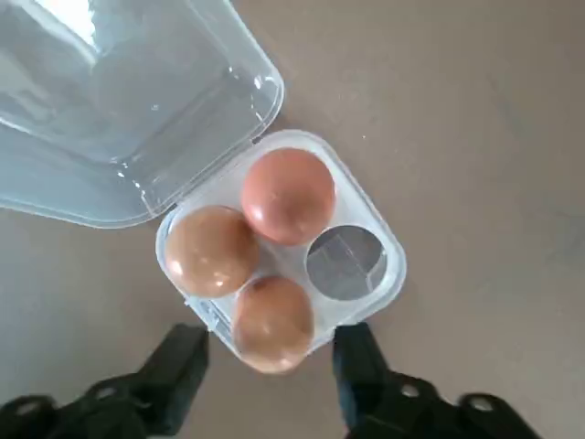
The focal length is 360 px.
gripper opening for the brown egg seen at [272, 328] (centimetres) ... 3.7
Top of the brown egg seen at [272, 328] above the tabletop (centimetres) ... 6.3
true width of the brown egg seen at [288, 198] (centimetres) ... 4.0
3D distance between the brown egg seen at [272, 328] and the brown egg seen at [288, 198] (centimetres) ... 5.8
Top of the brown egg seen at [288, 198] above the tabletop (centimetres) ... 6.1
